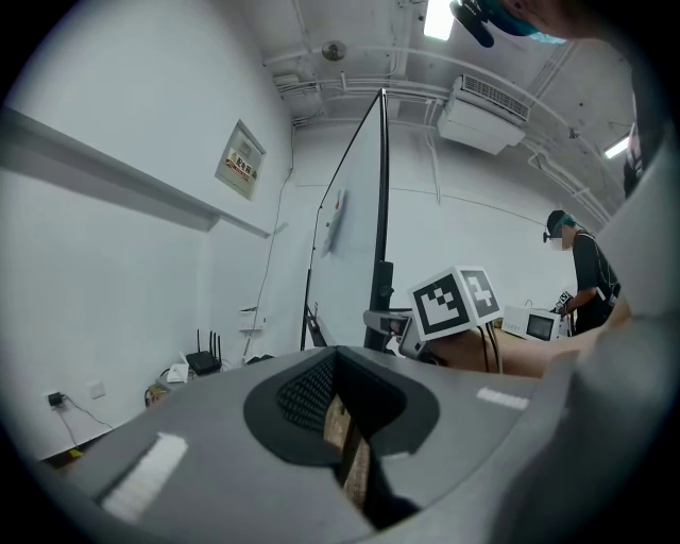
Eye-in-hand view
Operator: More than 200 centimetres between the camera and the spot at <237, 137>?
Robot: No
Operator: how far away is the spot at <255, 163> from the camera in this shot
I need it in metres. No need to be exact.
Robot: 1.24
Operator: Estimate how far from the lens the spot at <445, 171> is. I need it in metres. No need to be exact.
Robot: 1.53
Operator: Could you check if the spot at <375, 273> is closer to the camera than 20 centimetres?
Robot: No
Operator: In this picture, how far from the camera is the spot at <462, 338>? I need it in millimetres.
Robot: 150
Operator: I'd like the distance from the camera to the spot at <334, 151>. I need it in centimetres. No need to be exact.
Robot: 171
